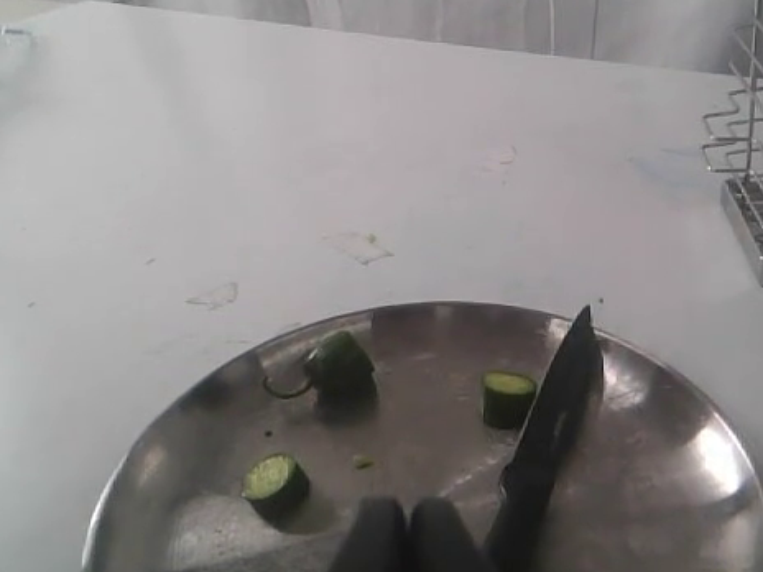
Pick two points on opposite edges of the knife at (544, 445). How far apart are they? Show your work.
Actual span ~ 2.5 cm
Opposite edges: (521, 437), (570, 456)
Span in pixels = sqrt((570 - 521)**2 + (456 - 437)**2) = 53 px
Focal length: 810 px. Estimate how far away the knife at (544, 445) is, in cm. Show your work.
Depth = focal length * actual span / span in pixels = 810 * 2.5 / 53 = 38.2 cm
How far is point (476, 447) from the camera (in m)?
0.372
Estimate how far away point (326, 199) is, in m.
0.629
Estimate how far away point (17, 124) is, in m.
0.825
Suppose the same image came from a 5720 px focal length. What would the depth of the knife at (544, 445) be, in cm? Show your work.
Depth = focal length * actual span / span in pixels = 5720 * 2.5 / 53 = 269.8 cm
